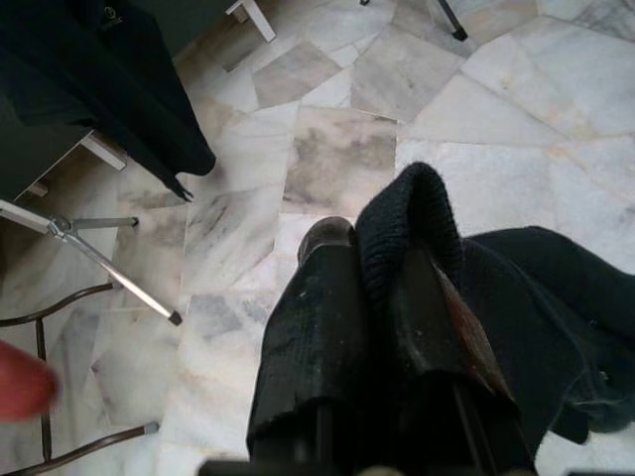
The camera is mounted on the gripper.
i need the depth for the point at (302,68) 119.1 cm
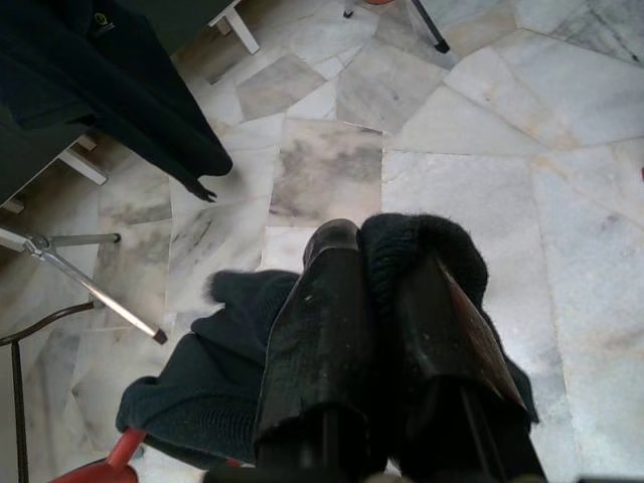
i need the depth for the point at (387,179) 91.8 cm
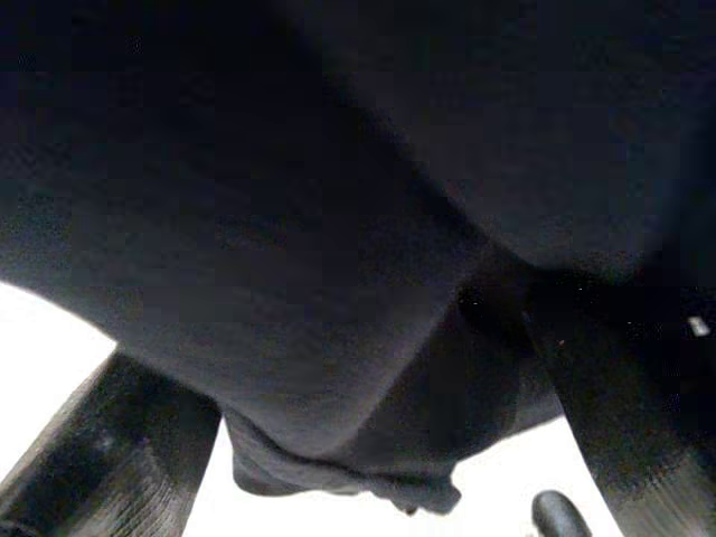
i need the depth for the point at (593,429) 7.3 cm
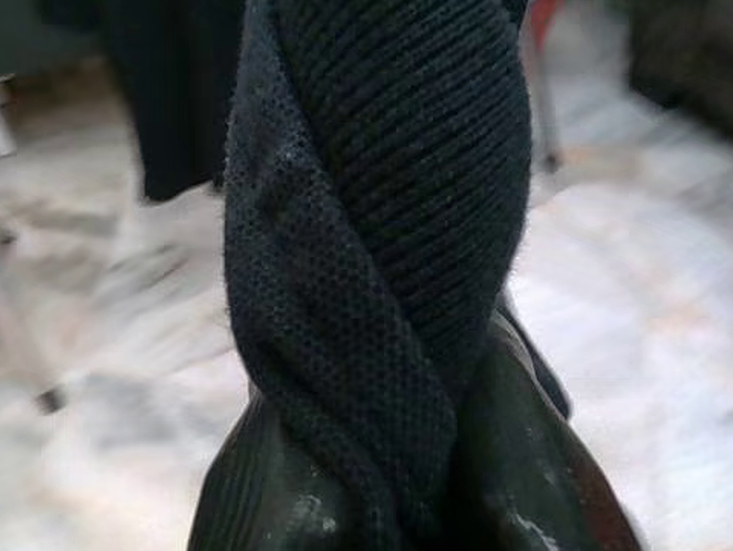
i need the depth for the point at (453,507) 5.8 cm
